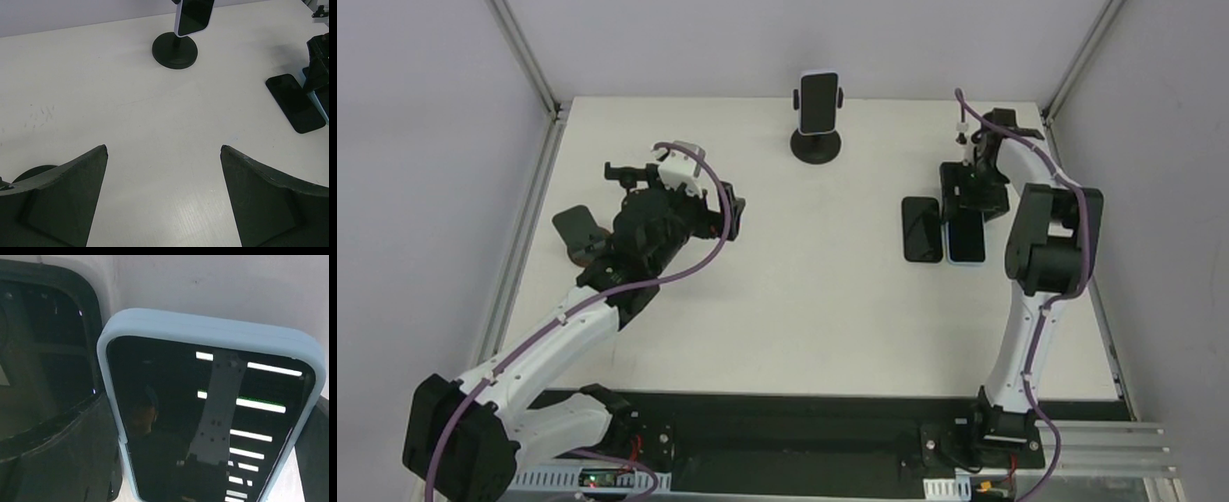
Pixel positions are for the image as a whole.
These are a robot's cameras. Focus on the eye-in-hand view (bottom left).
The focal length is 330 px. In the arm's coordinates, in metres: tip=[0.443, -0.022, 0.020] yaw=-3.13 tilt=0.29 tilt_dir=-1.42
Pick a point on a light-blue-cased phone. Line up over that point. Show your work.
Light-blue-cased phone: at (209, 414)
Going straight down, the gripper lands at: (206, 390)
Error right in the picture: about 0.002 m
Error up in the picture: about 0.008 m, ignoring height (the point only appears below the landing spot because of the viewpoint)
Picture right, in the arm's axes = (cos(yaw), sin(yaw)) = (cos(-3.13), sin(-3.13)) = (-1.000, -0.012)
Picture up, in the arm's axes = (-sin(yaw), cos(yaw)) = (0.012, -1.000)
Move = error right * picture right + error up * picture up = 0.002 * (-1.000, -0.012) + 0.008 * (0.012, -1.000) = (-0.002, -0.008) m
New position = tip + move = (0.443, -0.022) + (-0.002, -0.008) = (0.441, -0.030) m
Length of the move = sqrt((-0.002)^2 + (-0.008)^2) = 0.008 m
Lined up to begin with (within 0.02 m)? 0.008 < 0.02, so yes
